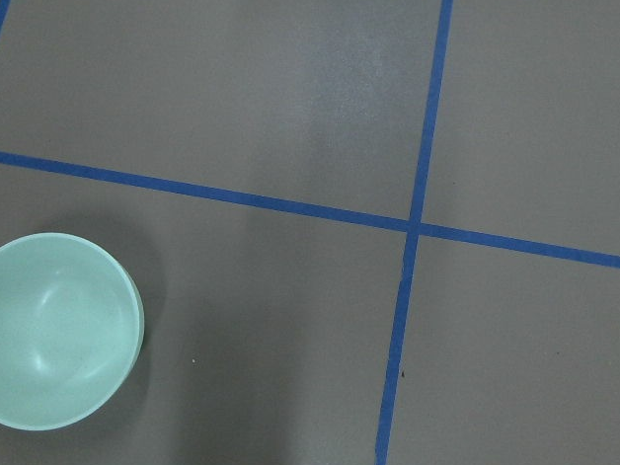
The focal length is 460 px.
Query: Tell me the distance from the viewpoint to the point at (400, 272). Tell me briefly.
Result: The camera depth at the point at (400, 272) is 37.6 cm.
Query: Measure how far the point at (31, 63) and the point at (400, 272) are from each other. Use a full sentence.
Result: A straight line from the point at (31, 63) to the point at (400, 272) would be 37.3 cm long.
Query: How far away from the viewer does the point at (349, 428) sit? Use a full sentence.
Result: The z-distance from the camera to the point at (349, 428) is 35.9 cm.
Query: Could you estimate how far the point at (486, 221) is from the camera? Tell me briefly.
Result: The camera depth at the point at (486, 221) is 38.2 cm.
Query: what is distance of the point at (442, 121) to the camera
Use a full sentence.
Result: The point at (442, 121) lies at roughly 39.5 cm from the camera.
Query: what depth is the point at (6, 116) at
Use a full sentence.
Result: The z-distance from the camera to the point at (6, 116) is 39.8 cm.
